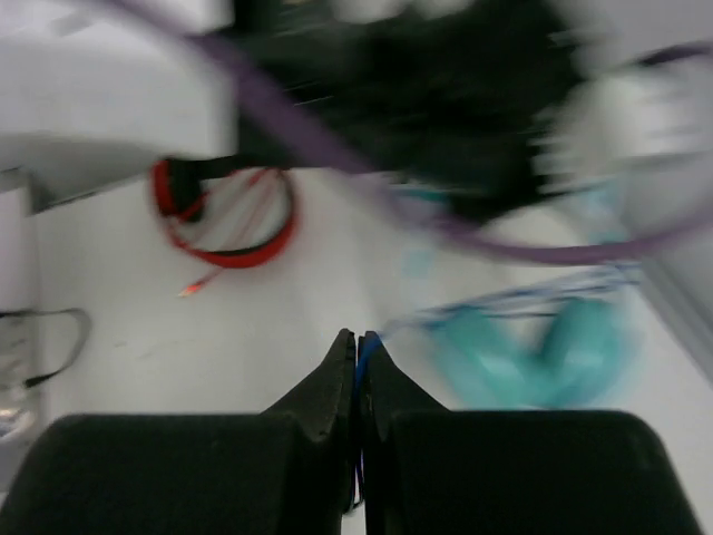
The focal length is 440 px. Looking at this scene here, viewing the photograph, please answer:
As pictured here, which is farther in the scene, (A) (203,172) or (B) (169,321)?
(A) (203,172)

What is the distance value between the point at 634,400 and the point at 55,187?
2.815 feet

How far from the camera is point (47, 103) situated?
0.155 meters

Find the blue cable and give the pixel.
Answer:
[496,300]

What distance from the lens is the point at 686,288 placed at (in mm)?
554

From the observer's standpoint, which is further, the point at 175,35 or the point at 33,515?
the point at 175,35

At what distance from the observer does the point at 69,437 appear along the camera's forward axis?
3.3cm

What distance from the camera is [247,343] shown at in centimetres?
51.1

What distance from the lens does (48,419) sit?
1.554 ft

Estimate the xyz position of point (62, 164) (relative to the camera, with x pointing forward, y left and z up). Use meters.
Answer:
(0.666, 0.460, 0.163)

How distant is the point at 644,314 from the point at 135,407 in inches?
23.62

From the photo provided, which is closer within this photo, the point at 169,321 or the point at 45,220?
the point at 169,321

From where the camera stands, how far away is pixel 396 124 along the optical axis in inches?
7.41

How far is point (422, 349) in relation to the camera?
506mm

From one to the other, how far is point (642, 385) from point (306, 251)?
422 mm

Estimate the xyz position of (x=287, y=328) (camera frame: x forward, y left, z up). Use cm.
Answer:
(52.0, 8.8, -6.8)

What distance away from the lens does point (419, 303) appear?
53.2 cm

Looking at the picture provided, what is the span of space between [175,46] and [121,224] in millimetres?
508
